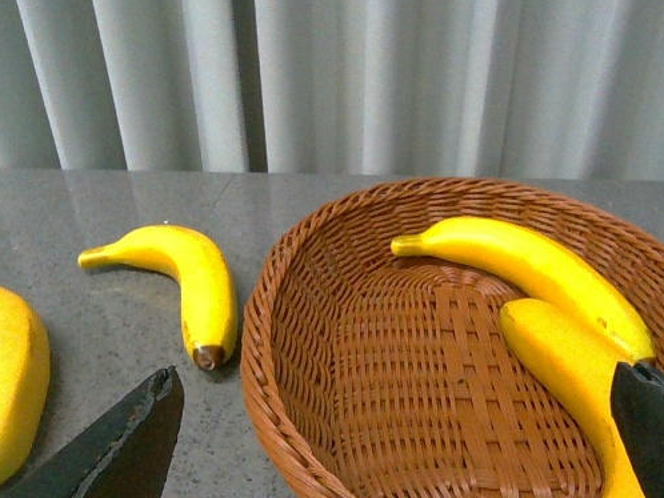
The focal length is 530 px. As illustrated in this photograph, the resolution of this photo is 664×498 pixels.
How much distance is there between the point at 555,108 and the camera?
2.041ft

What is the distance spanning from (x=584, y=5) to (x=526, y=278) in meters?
0.37

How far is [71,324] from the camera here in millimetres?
376

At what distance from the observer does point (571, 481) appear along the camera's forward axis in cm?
24.7

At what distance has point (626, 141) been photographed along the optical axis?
628 mm

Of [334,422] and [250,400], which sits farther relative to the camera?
[334,422]

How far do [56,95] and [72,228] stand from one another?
0.680 feet

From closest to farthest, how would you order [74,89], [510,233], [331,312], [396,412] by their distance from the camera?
1. [396,412]
2. [331,312]
3. [510,233]
4. [74,89]

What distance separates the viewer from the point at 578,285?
0.33 metres

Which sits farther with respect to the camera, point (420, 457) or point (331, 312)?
point (331, 312)

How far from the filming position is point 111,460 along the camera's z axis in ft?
0.24

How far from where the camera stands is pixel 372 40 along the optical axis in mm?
568

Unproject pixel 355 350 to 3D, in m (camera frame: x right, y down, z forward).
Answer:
(0.015, 0.064, 0.330)

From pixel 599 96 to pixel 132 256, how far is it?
1.705 ft

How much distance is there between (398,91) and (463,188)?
0.756ft

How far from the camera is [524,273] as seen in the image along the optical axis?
363 millimetres

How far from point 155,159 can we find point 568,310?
0.52 meters

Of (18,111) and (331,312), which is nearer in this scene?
(331,312)

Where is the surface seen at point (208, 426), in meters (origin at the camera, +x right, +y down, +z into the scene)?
(-0.068, 0.099, 0.292)

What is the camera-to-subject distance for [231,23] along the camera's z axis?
569 mm

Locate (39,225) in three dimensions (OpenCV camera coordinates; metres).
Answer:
(-0.285, -0.023, 0.518)

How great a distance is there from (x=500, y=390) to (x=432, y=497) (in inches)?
3.31

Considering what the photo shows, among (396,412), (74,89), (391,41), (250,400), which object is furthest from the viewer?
(74,89)
